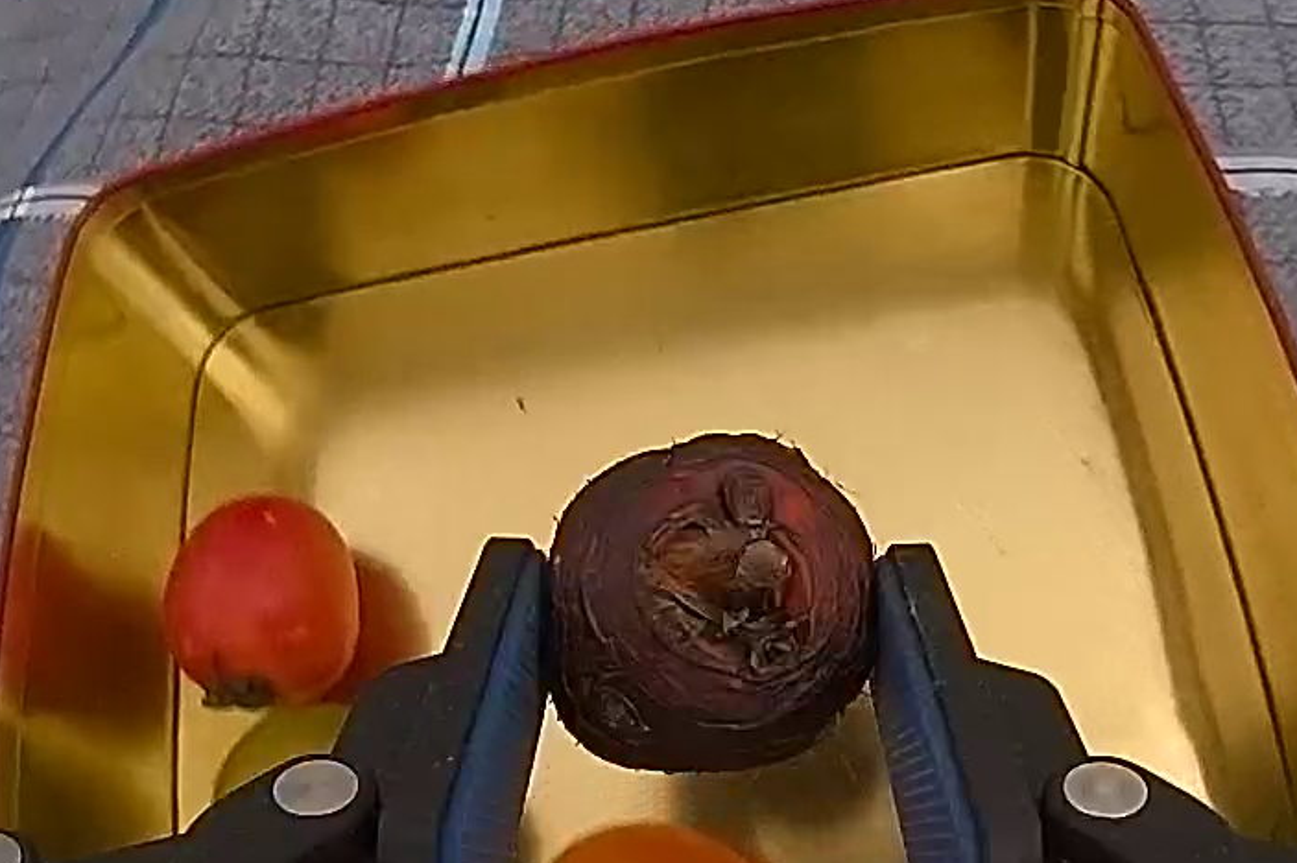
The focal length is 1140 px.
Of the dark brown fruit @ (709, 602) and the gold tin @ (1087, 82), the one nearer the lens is the dark brown fruit.
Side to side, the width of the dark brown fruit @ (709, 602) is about 3 cm.
